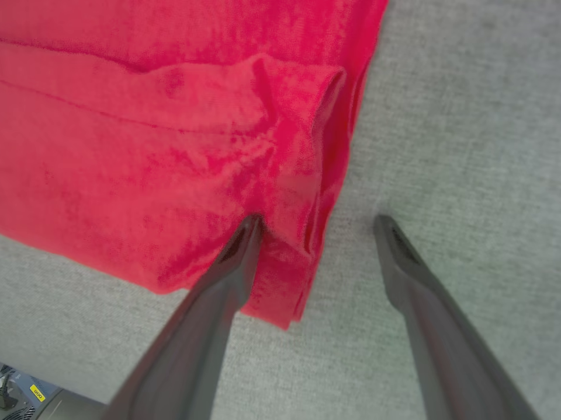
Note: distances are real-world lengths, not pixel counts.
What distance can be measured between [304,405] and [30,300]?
0.149 metres

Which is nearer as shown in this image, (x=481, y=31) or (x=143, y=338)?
(x=481, y=31)

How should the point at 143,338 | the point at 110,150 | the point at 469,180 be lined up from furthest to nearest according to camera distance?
the point at 143,338, the point at 110,150, the point at 469,180

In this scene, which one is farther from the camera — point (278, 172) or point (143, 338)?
point (143, 338)

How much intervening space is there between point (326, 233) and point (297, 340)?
2.03 inches

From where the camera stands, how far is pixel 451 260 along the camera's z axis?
93 mm

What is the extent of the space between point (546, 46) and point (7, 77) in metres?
0.175

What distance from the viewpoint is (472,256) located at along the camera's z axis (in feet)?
0.297

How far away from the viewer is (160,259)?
0.375ft

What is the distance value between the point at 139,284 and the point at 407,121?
0.382 ft

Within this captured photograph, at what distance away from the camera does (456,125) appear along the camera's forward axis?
79mm

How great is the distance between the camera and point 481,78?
0.074m

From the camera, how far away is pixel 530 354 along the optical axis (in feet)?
0.318

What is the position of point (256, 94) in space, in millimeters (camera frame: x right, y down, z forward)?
(-7, -34, 84)

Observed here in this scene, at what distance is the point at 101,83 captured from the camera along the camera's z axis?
0.320ft

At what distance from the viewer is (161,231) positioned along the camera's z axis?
11.1 cm

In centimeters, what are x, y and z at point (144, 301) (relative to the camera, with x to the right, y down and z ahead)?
(-6.0, 4.0, 13.3)

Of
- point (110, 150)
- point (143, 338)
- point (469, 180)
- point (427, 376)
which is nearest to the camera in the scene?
point (427, 376)

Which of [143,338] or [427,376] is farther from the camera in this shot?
[143,338]

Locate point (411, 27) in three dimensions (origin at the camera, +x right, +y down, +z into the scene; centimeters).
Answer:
(3.6, -5.1, 7.5)

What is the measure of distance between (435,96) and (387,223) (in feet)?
0.135

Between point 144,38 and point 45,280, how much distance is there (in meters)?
0.125

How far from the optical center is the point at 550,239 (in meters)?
0.082
